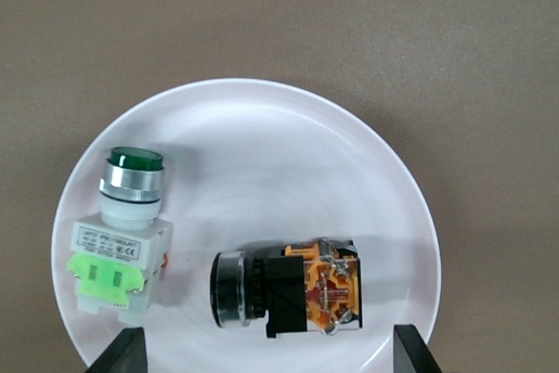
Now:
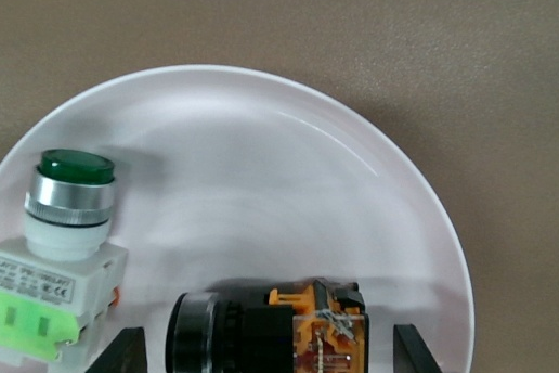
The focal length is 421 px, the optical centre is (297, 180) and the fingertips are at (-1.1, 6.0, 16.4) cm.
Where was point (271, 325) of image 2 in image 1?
[287, 269]
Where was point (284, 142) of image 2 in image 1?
[291, 134]
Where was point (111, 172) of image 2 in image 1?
[160, 163]
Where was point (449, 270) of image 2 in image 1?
[419, 225]
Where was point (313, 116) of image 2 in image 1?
[312, 113]
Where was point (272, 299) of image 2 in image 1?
[287, 252]
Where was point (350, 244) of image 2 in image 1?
[345, 210]
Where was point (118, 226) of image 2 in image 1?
[166, 205]
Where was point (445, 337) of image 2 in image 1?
[419, 278]
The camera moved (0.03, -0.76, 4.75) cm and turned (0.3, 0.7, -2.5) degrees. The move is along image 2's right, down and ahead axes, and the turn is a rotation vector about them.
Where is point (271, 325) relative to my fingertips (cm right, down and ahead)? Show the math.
Same point in image 1: (287, 269)
Lens distortion: small
With the camera's turn undone = (287, 269) rotated by (-0.3, -0.7, 2.5) degrees = (278, 271)
Disparity in y = 271 − 325 = -54 px
Pixels from centre = 271 − 180 = 91 px
Depth = (focal length × move down − pixels from centre × move ahead) / disparity = (421 × (-0.76) − 91 × 4.75) / (-54) = (-319.96 − 432.25) / (-54) = -752.21 / (-54) = 13.9 cm
Right of the camera = (x − centre x) × depth / focal length = (271 − 297) × 13.9 / 421 = -0.9 cm
Down from the camera = (y − centre y) × depth / focal length = (325 − 180) × 13.9 / 421 = 4.8 cm
From the fingertips = (right, down, depth) − fingertips = (-0.9, 4.8, 13.9) − (-1.1, 6.0, 16.4) = (0.2, -1.2, -2.5) cm
Is that point where the fingertips would close? maybe
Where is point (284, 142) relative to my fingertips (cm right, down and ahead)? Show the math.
Same point in image 1: (291, 134)
Lens distortion: small
With the camera's turn undone = (291, 134) rotated by (-0.3, -0.7, 2.5) degrees = (288, 136)
Disparity in y = 136 − 142 = -6 px, too small to triangulate
Depth by eye ≈ 15.1 cm
Right of the camera = (x − centre x) × depth / focal length = (284 − 297) × 15.1 / 421 = -0.5 cm
Down from the camera = (y − centre y) × depth / focal length = (142 − 180) × 15.1 / 421 = -1.4 cm
From the fingertips = (right, down, depth) − fingertips = (-0.5, -1.4, 15.1) − (-1.1, 6.0, 16.4) = (0.6, -7.4, -1.3) cm
Is that point where the fingertips would close? no
